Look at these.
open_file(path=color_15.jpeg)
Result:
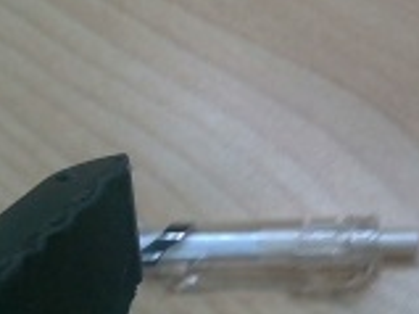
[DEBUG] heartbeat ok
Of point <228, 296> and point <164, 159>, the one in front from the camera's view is point <228, 296>.
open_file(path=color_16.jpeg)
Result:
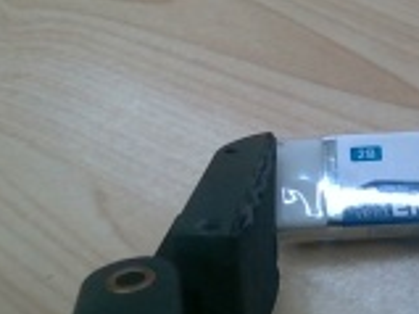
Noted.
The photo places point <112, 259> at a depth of 123 millimetres.
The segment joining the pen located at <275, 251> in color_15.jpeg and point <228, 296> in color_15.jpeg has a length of 17 millimetres.
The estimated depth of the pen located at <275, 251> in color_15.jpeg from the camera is 130 millimetres.
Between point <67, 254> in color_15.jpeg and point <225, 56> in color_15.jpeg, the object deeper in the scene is point <225, 56> in color_15.jpeg.
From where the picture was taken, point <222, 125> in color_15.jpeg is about 159 millimetres away.
